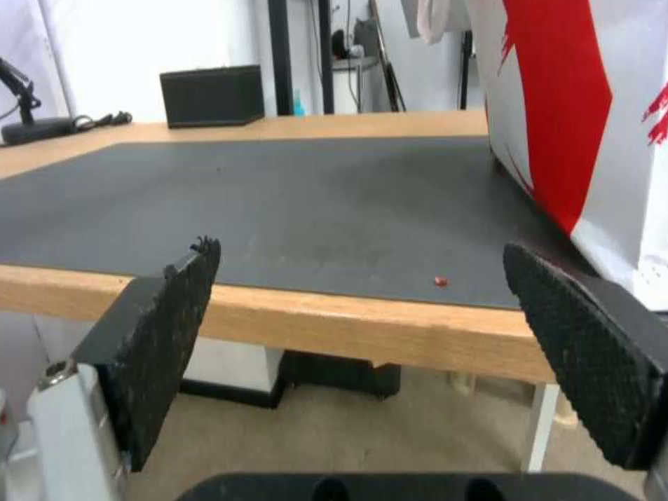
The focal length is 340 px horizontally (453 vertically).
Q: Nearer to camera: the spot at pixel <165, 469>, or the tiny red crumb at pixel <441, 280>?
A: tiny red crumb at pixel <441, 280>
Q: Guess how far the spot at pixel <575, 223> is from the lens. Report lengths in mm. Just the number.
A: 219
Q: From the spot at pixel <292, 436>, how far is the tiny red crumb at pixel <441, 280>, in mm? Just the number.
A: 1007
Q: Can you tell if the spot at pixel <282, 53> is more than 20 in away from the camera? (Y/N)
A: Y
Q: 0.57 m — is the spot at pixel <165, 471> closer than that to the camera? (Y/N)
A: N
